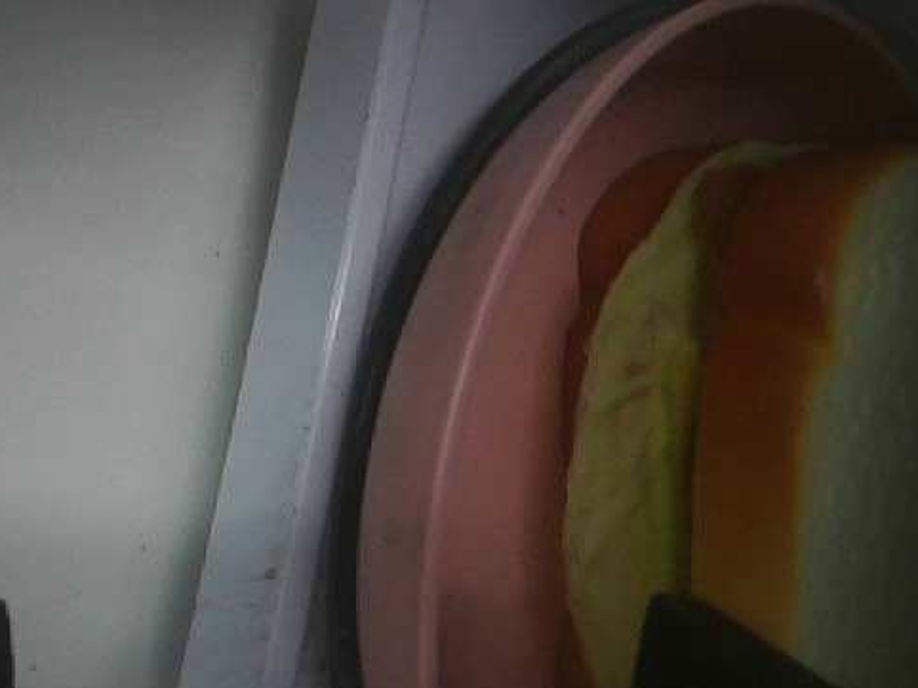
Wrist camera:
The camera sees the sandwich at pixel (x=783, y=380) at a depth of 16.1 cm.
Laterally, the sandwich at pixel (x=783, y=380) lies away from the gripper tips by 7.8 cm right.
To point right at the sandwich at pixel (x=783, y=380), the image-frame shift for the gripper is up.
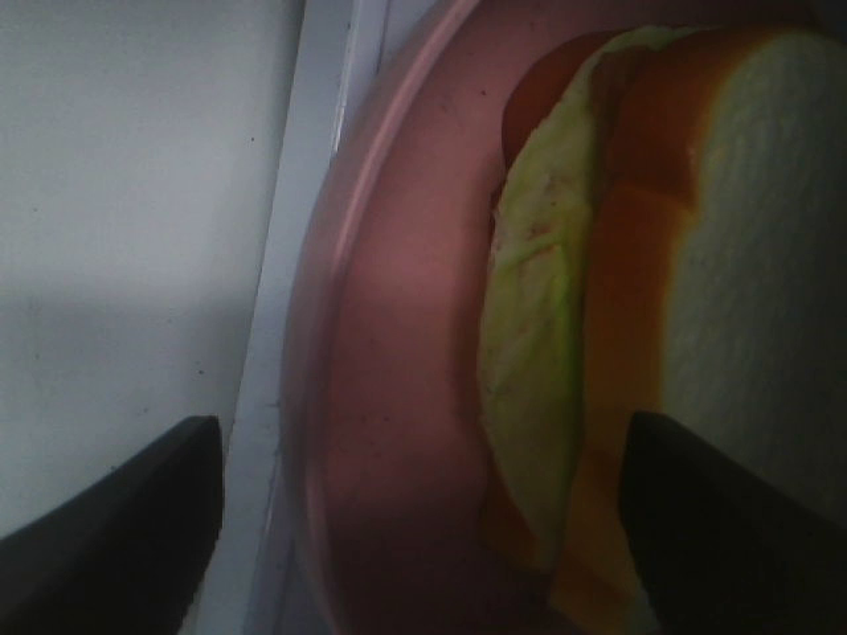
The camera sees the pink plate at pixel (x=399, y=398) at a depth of 16.1 cm.
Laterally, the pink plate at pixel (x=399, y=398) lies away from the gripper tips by 0.5 cm left.
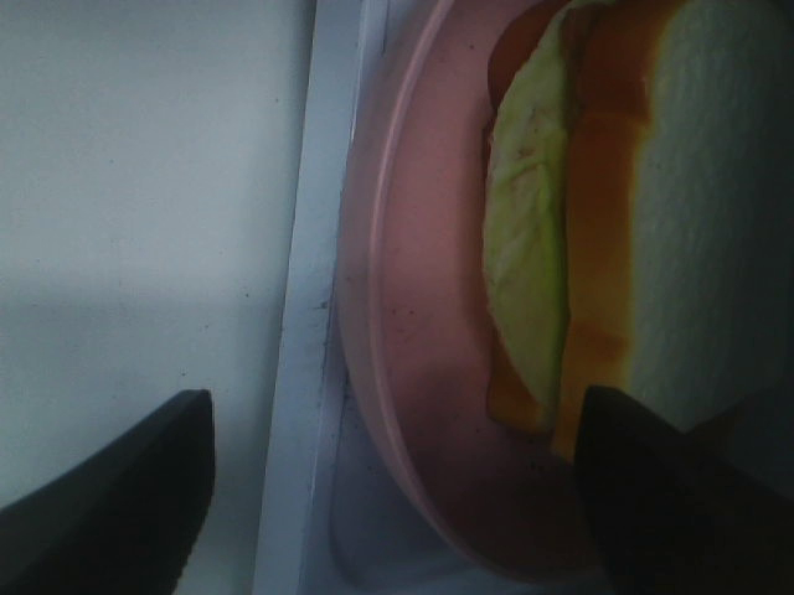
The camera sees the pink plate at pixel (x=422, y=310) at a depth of 18.7 cm.
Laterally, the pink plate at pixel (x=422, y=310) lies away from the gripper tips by 0.9 cm right.
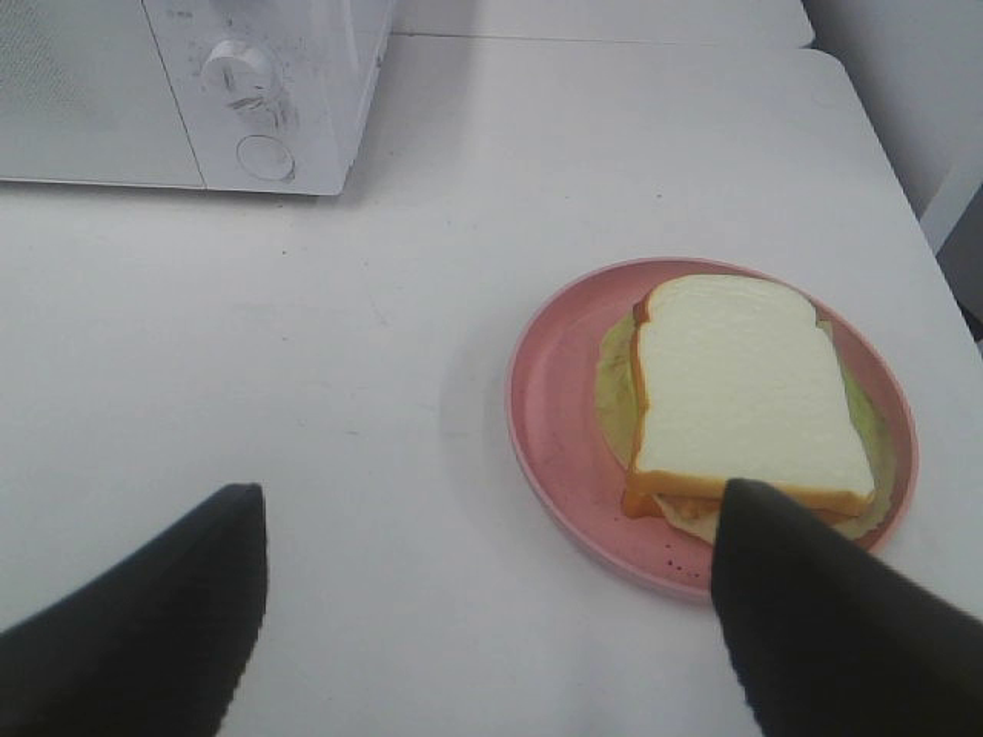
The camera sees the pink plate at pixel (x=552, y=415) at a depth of 42.6 cm.
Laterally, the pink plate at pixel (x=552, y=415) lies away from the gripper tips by 4.0 cm right.
